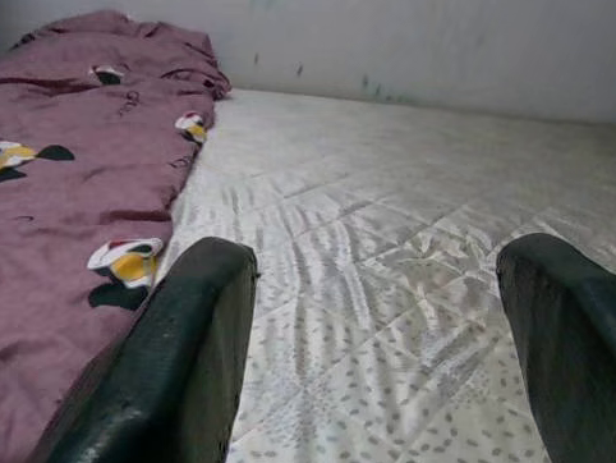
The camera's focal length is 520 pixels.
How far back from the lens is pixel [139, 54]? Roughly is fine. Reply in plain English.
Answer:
It's roughly 116 centimeters from the lens.
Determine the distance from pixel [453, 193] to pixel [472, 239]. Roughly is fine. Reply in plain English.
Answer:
I get 17 centimeters.
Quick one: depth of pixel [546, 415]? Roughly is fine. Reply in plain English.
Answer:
The depth is 8 centimeters.
